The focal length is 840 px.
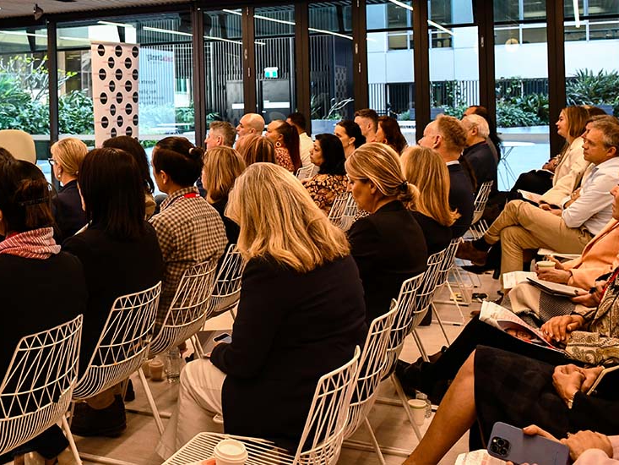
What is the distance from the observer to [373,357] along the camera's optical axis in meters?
2.77

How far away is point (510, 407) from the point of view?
2.74 m

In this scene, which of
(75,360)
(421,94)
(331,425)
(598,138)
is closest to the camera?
(331,425)

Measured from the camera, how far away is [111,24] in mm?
12104

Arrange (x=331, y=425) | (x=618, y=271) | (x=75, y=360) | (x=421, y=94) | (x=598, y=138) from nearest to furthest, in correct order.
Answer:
(x=331, y=425) → (x=75, y=360) → (x=618, y=271) → (x=598, y=138) → (x=421, y=94)

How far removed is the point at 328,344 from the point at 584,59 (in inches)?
320

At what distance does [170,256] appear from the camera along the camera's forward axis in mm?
3746

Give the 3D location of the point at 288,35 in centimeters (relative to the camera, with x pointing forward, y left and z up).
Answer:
(1111, 28, 259)

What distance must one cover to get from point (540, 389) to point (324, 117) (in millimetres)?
8677

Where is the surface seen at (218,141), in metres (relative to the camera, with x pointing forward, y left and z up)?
(7.36, 0.80, 0.80)

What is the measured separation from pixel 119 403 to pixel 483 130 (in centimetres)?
465

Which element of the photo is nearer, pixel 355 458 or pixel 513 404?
pixel 513 404

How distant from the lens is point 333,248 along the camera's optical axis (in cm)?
269

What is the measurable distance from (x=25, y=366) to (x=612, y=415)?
1812 millimetres

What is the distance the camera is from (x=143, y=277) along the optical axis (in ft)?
10.9

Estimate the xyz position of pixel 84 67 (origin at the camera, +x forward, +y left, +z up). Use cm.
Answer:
(1240, 333, 245)

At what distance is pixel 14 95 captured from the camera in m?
12.8

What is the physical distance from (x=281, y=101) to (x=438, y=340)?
660 cm

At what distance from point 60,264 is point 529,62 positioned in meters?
8.26

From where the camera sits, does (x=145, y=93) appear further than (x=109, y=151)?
Yes

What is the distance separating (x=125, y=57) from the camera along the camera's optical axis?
10.8 metres

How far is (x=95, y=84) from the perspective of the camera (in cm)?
1051

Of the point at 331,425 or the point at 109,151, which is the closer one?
the point at 331,425
